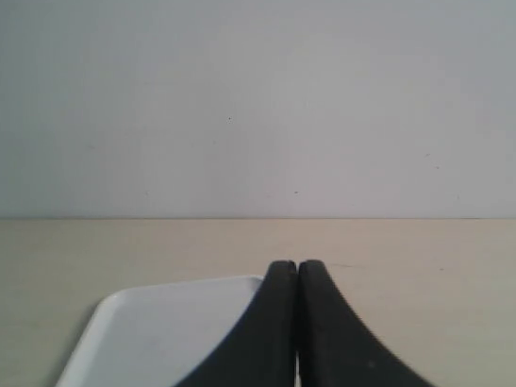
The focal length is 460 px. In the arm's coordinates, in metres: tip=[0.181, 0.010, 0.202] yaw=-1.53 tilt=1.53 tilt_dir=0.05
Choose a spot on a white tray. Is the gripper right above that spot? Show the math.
White tray: pixel (153, 335)
Where the gripper would land: below the picture
Offset right in the picture ≈ -0.162 m
Offset up in the picture ≈ 0.282 m
Picture right, in the arm's axes = (cos(yaw), sin(yaw)) = (cos(-1.53), sin(-1.53)) = (0.041, -0.999)
Picture up, in the arm's axes = (-sin(yaw), cos(yaw)) = (0.999, 0.041)
Move = offset right * picture right + offset up * picture up = -0.162 * (0.041, -0.999) + 0.282 * (0.999, 0.041) = (0.275, 0.173) m
New position = tip + move = (0.181, 0.010) + (0.275, 0.173) = (0.456, 0.183) m
Distance to move = sqrt(0.275^2 + 0.173^2) = 0.325 m
Lined up (within 0.02 m)? 0.325 >= 0.02, so no
